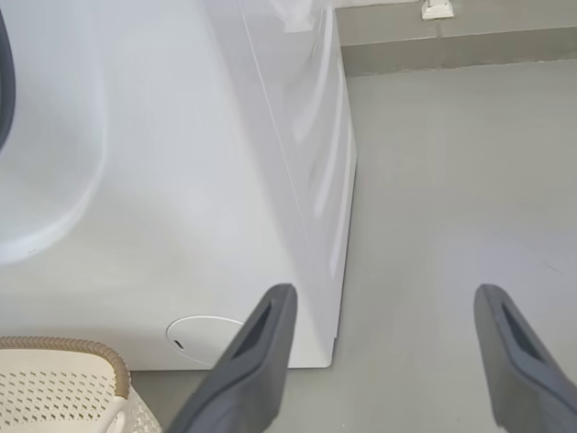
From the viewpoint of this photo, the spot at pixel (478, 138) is seventy-seven centimetres away.
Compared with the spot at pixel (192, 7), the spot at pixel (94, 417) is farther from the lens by thirty centimetres.
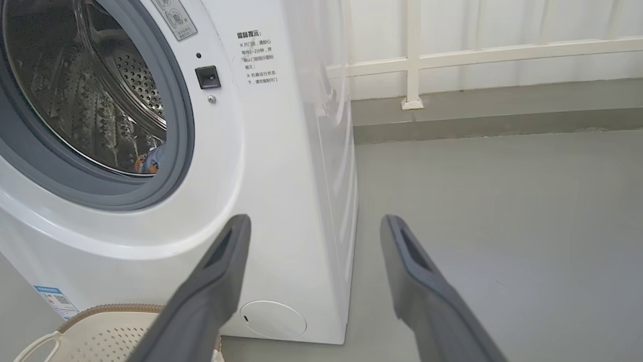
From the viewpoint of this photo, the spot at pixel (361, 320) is sixty centimetres away.
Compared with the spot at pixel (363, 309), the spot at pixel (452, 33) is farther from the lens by forty-three centimetres.
